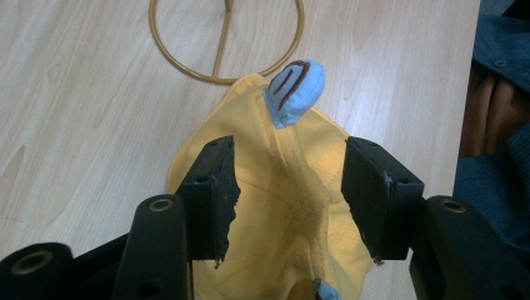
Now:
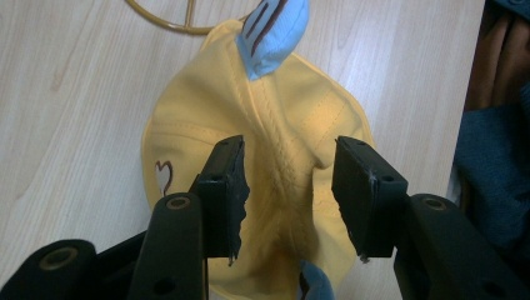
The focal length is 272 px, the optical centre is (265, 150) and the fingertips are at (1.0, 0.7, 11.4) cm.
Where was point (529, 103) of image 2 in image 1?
[516, 152]
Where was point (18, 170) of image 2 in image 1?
[54, 196]
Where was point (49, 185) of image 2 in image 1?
[80, 212]
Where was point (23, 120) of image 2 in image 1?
[65, 152]
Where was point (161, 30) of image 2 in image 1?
[192, 79]
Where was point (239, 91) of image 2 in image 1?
[267, 137]
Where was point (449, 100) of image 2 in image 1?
[444, 148]
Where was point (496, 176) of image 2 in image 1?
[494, 220]
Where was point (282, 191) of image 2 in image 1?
[302, 219]
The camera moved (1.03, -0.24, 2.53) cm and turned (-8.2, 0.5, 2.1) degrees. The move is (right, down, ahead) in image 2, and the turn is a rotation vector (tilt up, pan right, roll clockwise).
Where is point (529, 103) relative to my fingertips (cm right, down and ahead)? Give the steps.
In image 1: (516, 152)
Lens distortion: small
Corrected for the turn = (516, 152) rotated by (8.2, -0.5, -2.1) degrees = (514, 104)
Disparity in x = 514 − 529 = -15 px
Pixels from centre = 514 − 265 = 249 px
Depth = (focal length × move right − pixels from centre × move ahead) / disparity = (272 × 1.03 − 249 × 2.53) / (-15) = (280.16 − 629.97) / (-15) = -349.81 / (-15) = 23.3 cm
Right of the camera ≈ 22.8 cm
Down from the camera ≈ -4.1 cm
Offset = (right, down, depth) − fingertips = (22.8, -4.1, 23.3) − (1.0, 0.7, 11.4) = (21.8, -4.8, 11.9) cm
Between the fingers? no
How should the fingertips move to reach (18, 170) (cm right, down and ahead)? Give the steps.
In image 1: (54, 196)
Lens distortion: small
Corrected for the turn = (54, 196) rotated by (8.2, -0.5, -2.1) degrees = (55, 164)
Disparity in x = 55 − 18 = 37 px
Pixels from centre = 55 − 265 = -210 px
Depth = (focal length × move right − pixels from centre × move ahead) / disparity = (272 × 1.03 − (-210) × 2.53) / 37 = (280.16 − (-531.3)) / 37 = 811.46 / 37 = 21.9 cm
Right of the camera ≈ -20.1 cm
Down from the camera ≈ 1.6 cm
Offset = (right, down, depth) − fingertips = (-20.1, 1.6, 21.9) − (1.0, 0.7, 11.4) = (-21.1, 0.9, 10.5) cm
Between the fingers? no
